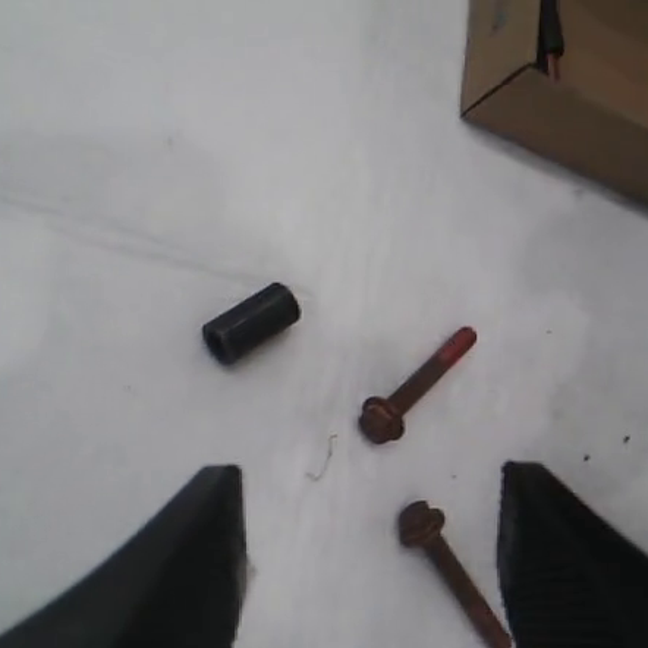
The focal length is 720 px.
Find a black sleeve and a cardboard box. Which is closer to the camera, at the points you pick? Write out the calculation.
Black sleeve: at (251, 323), depth: about 26.6 cm
Cardboard box: at (612, 88), depth: about 42.4 cm
Depths: 26.6 < 42.4
Answer: black sleeve
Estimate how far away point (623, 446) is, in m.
0.372
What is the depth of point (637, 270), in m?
0.408
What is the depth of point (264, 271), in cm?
29.0
